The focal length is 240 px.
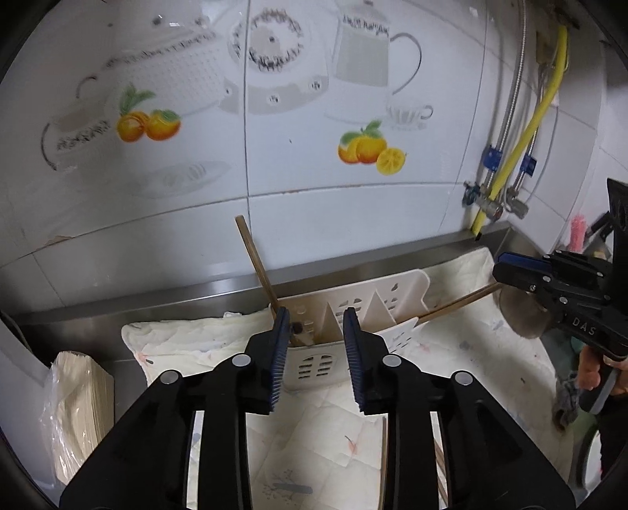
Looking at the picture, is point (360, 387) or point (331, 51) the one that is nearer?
point (360, 387)

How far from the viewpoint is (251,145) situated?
0.210 metres

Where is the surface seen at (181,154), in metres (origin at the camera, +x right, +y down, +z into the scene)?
(-0.126, -0.093, 0.187)

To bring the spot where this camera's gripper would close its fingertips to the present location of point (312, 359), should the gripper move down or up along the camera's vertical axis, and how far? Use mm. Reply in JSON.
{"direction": "down", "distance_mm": 72}

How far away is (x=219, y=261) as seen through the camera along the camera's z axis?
0.281 metres

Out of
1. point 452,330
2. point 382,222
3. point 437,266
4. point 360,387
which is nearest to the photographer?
point 360,387

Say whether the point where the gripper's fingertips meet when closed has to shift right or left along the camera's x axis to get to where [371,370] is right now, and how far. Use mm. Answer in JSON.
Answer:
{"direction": "right", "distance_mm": 20}

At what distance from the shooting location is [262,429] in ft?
0.803

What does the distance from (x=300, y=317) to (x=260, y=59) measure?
10.52 inches

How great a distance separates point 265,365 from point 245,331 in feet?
0.777

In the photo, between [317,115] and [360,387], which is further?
[317,115]

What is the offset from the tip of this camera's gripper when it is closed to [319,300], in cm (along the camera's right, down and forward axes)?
(0.3, 1.6, 13.1)

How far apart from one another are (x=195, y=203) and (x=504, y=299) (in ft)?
1.911

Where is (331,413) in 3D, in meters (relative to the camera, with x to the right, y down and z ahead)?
(0.021, 0.213, 0.272)

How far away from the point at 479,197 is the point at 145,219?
1.632ft

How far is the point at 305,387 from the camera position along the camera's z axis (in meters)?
0.287

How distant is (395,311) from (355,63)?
0.321m

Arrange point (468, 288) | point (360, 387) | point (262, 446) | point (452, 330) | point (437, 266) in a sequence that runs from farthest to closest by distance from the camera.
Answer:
point (468, 288)
point (437, 266)
point (452, 330)
point (262, 446)
point (360, 387)

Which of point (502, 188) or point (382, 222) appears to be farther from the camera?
point (502, 188)

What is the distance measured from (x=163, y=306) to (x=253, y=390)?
249 millimetres

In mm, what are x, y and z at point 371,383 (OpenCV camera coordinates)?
(19, 45, 74)

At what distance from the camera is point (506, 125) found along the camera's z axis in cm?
25.2

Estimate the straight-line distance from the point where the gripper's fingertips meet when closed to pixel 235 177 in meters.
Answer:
0.166

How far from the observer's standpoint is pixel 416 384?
0.067 m

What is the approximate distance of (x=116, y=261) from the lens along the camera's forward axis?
0.219m

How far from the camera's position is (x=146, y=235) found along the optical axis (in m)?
0.220

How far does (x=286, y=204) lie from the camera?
26.8cm
